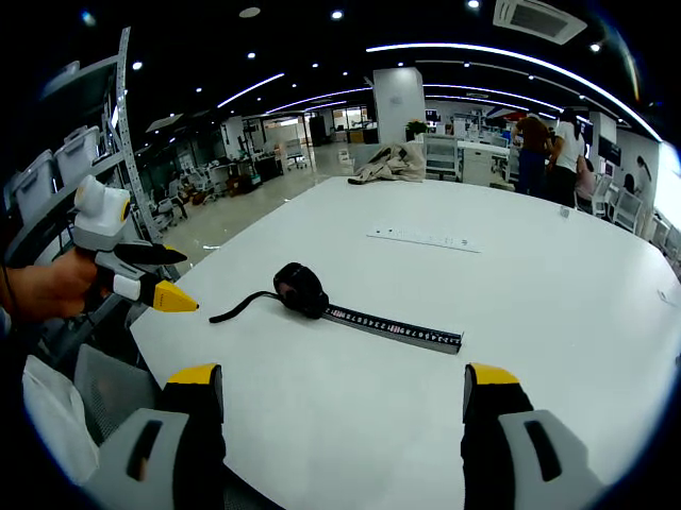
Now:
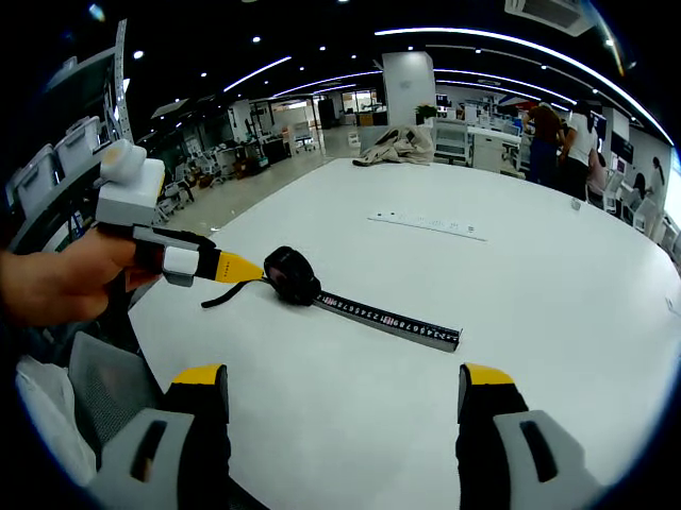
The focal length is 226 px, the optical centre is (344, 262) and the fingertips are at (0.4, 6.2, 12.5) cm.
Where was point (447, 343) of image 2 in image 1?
[451, 346]
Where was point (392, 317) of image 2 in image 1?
[398, 325]
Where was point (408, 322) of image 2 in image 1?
[413, 329]
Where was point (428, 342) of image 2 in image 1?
[432, 346]
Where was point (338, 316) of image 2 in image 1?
[347, 327]
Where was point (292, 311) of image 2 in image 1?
[301, 324]
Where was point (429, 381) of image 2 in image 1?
[435, 382]
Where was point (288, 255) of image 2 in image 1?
[299, 271]
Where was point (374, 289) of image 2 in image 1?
[378, 301]
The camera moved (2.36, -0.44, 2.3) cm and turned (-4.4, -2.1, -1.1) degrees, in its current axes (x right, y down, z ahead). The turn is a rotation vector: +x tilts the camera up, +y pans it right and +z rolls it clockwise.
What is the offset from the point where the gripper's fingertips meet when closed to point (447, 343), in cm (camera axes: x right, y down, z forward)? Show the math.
In image 1: (451, 346)
Lens distortion: too large to triangulate
Estimated depth ≈ 25.7 cm
Right of the camera ≈ 13.4 cm
Down from the camera ≈ 10.5 cm
Offset = (right, down, depth) - fingertips = (13.4, 10.5, 25.7) - (0.4, 6.2, 12.5) = (13.0, 4.3, 13.2) cm
Between the fingers? no
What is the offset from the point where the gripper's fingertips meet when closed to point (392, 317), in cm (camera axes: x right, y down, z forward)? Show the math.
In image 1: (398, 325)
Lens distortion: small
Without the rotation = (398, 325) rotated by (4.4, 2.1, 1.1) degrees = (405, 308)
Shift in x = 405 - 392 = 13 px
Pixels from centre = 405 - 344 = 61 px
Depth = (focal length * move right - pixels from centre * move ahead) / shift = (226 * 2.36 - 61 * 2.3) / 13 = (533.36 - 140.3) / 13 = 393.06 / 13 = 30.2 cm
Right of the camera ≈ 6.6 cm
Down from the camera ≈ 7.6 cm
Offset = (right, down, depth) - fingertips = (6.6, 7.6, 30.2) - (0.4, 6.2, 12.5) = (6.2, 1.4, 17.7) cm
Between the fingers? no
